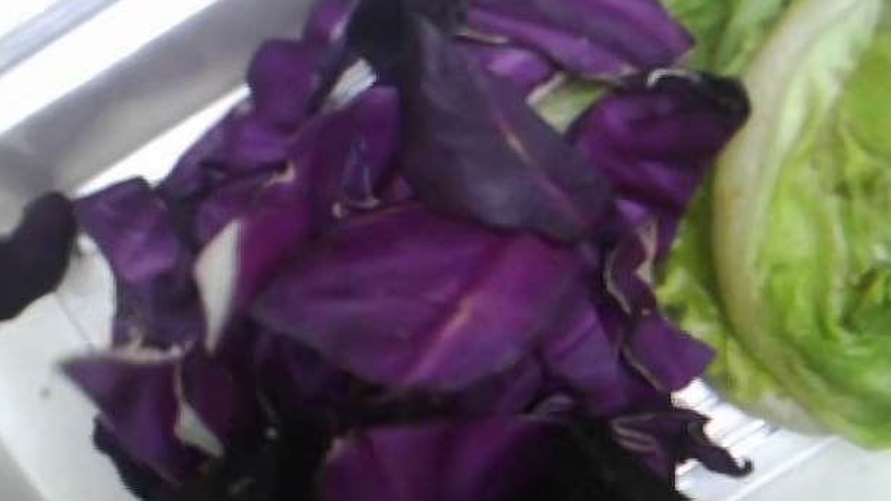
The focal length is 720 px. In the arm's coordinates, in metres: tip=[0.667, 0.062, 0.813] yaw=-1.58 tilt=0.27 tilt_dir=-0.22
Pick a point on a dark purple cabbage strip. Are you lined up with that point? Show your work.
Dark purple cabbage strip: at (3, 274)
Spot straight below the gripper: (428, 473)
Gap right in the picture ≈ -0.067 m
Gap up in the picture ≈ 0.034 m
Picture right, in the arm's axes = (cos(yaw), sin(yaw)) = (cos(-1.58), sin(-1.58)) = (-0.009, -1.000)
Picture up, in the arm's axes = (-sin(yaw), cos(yaw)) = (1.000, -0.009)
Move = gap right * picture right + gap up * picture up = -0.067 * (-0.009, -1.000) + 0.034 * (1.000, -0.009) = (0.035, 0.067) m
Target = tip + move = (0.667, 0.062) + (0.035, 0.067) = (0.702, 0.129) m
Distance to move = sqrt(0.035^2 + 0.067^2) = 0.076 m
Lined up (within 0.02 m)? 0.076 >= 0.02, so no
